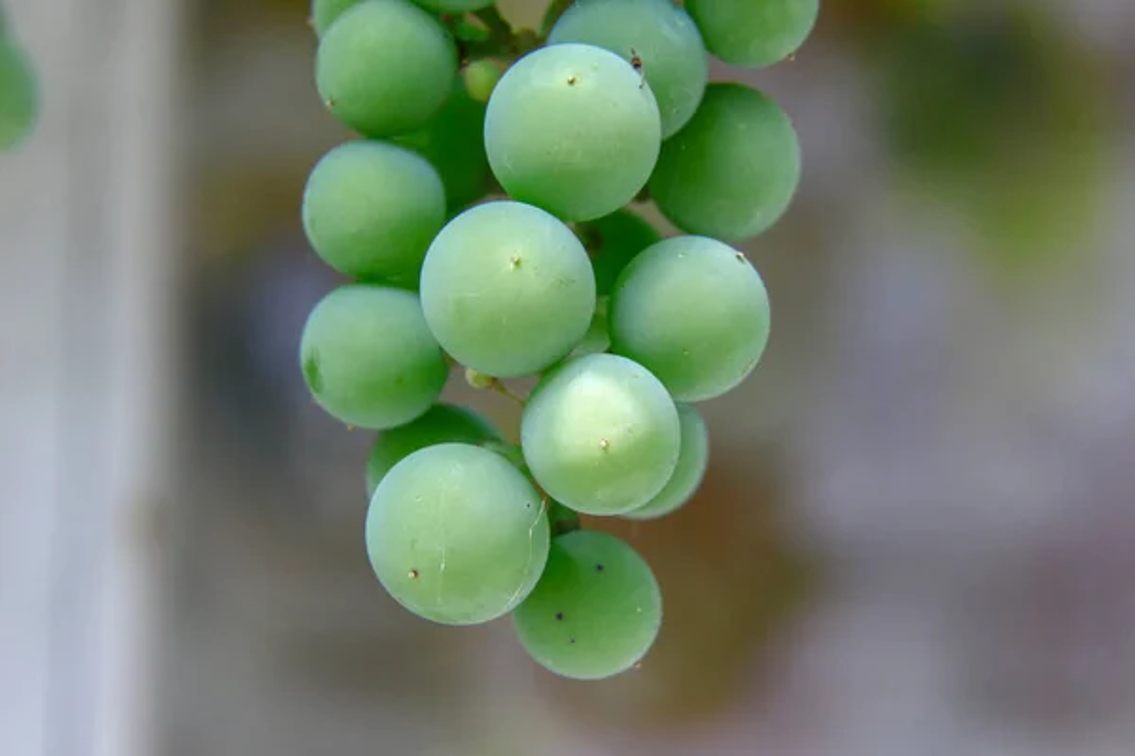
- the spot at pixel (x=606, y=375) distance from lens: 12.5 cm
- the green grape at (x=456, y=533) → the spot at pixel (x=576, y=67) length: 3.9 cm
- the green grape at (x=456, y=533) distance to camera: 12.4 cm
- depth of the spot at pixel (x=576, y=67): 12.6 cm
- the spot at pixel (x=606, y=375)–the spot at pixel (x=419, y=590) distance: 2.3 cm
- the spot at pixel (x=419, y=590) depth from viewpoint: 12.5 cm
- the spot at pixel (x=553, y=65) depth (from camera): 12.7 cm
